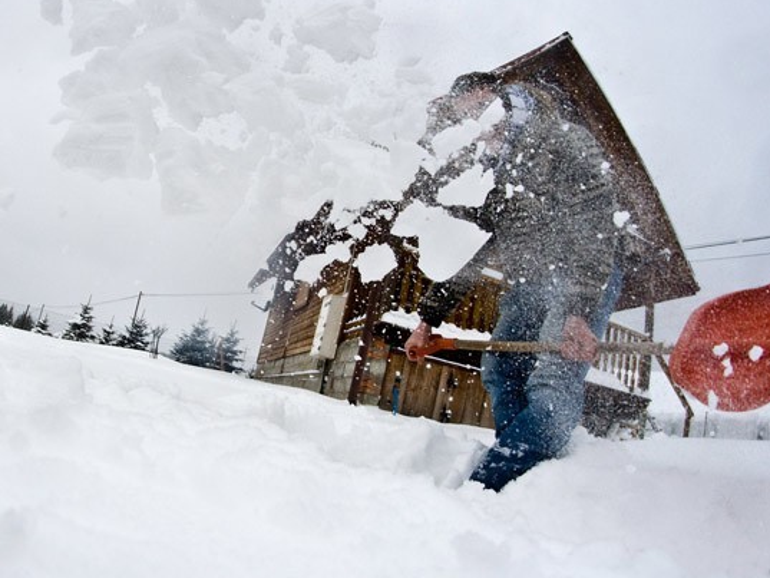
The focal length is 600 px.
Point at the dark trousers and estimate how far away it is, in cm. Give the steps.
Pixel: (534, 382)
Edge pixels: (499, 488), (559, 287)
Apparent span = √((559 − 499)² + (488 − 287)²) = 210 px
True span ≈ 60.3 cm
Distance = focal length × true span / apparent span = 600 × 60.3 / 210 = 172.3 cm
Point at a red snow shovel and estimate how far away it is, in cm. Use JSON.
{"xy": [742, 340], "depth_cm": 163.9}
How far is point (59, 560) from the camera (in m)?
0.77
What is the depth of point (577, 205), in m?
2.02
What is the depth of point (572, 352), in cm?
172.0
